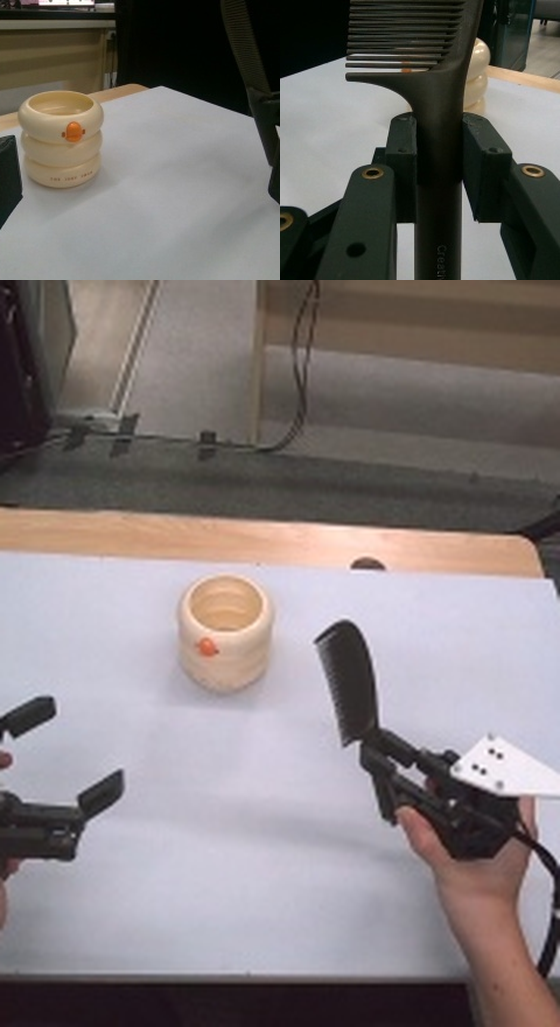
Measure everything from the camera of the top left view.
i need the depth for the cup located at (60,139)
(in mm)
277 mm.

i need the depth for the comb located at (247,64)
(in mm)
251 mm.

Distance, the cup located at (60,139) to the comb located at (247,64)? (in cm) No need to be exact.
21 cm.

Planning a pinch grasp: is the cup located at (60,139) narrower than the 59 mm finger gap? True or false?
False.

